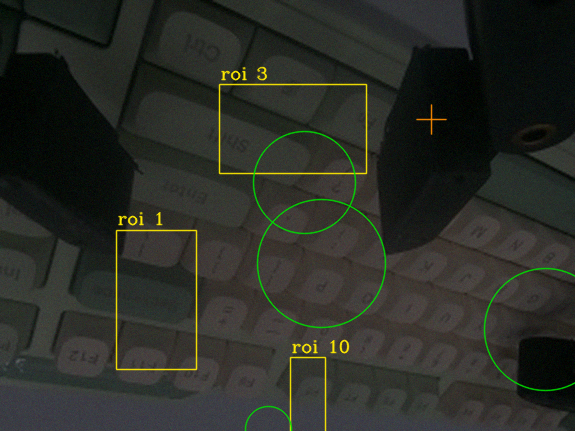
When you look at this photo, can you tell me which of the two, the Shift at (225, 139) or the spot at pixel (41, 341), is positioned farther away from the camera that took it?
the spot at pixel (41, 341)
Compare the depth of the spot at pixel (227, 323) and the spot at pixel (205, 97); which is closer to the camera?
the spot at pixel (205, 97)
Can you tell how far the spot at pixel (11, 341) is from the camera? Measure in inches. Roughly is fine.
5 inches
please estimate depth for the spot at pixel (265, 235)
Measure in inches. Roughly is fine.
5 inches
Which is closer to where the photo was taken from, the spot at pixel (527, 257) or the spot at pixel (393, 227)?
the spot at pixel (393, 227)
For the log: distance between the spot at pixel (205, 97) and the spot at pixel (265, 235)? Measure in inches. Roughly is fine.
2 inches
